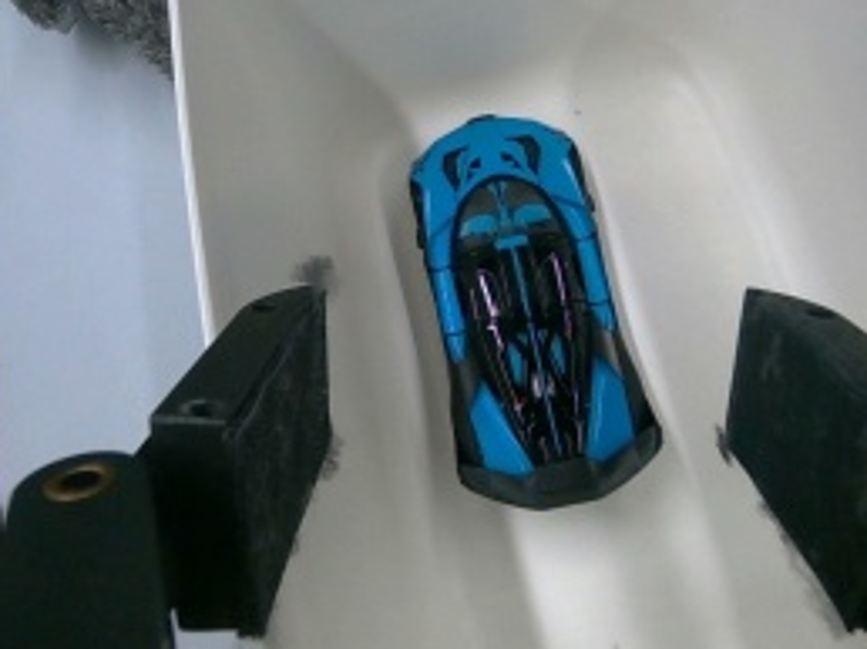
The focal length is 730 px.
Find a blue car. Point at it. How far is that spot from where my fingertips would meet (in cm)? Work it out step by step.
Where the fingertips would meet: at (517, 325), depth ≈ 11.2 cm
Blue car: at (522, 311), depth ≈ 25.3 cm
Forward = object depth - fingertip depth = 25.3 - 11.2 = 14.1 cm
Right of the fingertips ≈ 1.3 cm
Down from the fingertips ≈ 0.3 cm
Total distance = sqrt(forward^2 + right^2 + down^2) = sqrt(14.1^2 + 1.3^2 + 0.3^2) = 14.2 cm
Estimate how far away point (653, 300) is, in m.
0.287
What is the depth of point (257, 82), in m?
0.209
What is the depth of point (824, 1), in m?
0.236
